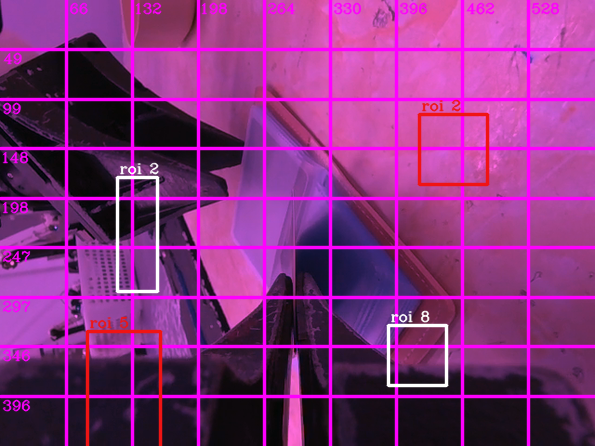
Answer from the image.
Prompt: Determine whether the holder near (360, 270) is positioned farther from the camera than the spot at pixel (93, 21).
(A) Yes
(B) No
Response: (B) No

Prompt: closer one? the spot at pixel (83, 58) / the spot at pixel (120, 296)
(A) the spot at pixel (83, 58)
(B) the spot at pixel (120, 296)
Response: (A) the spot at pixel (83, 58)

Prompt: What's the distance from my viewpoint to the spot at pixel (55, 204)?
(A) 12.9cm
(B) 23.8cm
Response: (B) 23.8cm

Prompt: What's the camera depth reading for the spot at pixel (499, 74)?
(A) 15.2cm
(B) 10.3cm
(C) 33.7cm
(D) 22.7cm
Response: (B) 10.3cm

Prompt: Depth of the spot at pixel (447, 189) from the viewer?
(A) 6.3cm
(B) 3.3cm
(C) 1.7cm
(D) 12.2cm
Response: (D) 12.2cm

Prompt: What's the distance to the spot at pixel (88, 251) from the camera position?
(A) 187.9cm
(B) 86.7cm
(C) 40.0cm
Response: (B) 86.7cm

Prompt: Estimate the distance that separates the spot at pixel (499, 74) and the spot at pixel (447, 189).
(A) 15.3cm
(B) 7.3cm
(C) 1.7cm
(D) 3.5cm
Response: (D) 3.5cm

